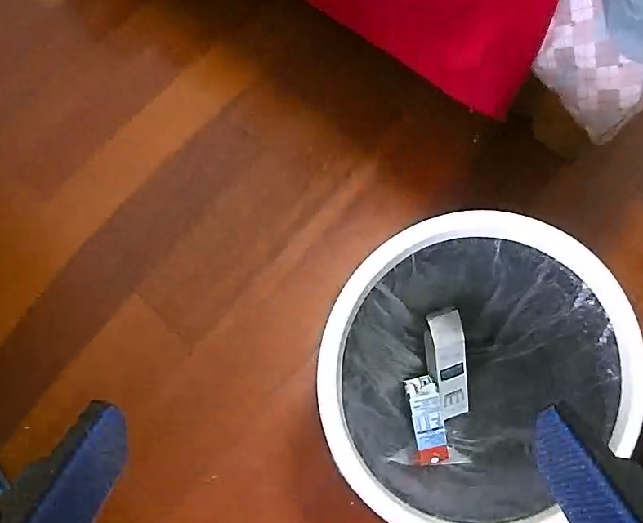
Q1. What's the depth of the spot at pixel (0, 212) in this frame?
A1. 29.1 inches.

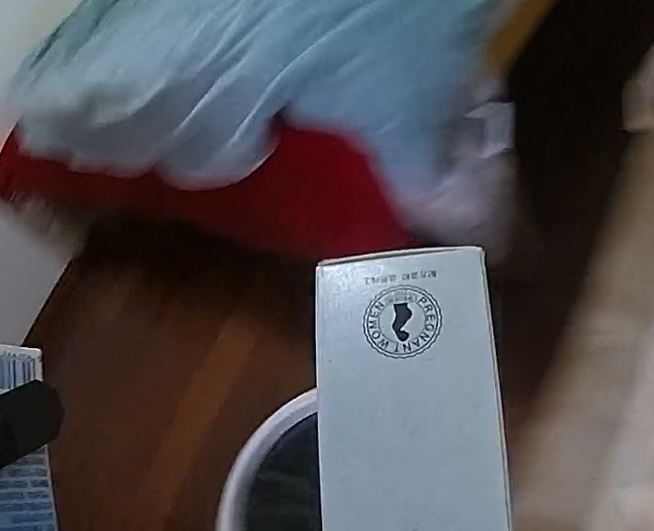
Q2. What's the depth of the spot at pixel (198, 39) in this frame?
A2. 24.2 inches.

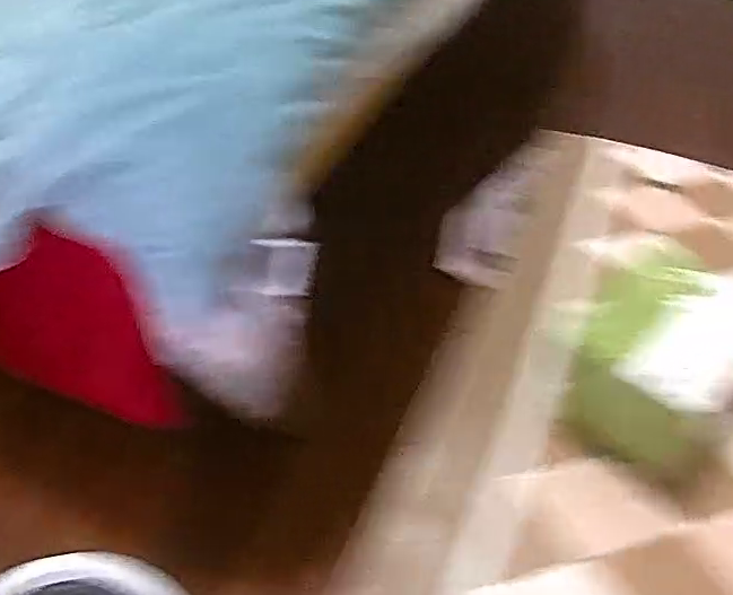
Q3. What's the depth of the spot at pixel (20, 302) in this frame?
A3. 29.2 inches.

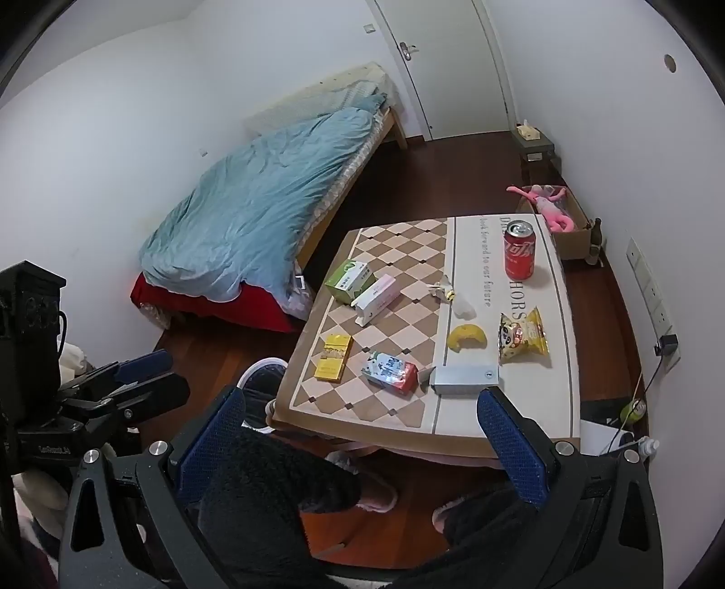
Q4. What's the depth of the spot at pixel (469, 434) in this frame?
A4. 14.9 inches.

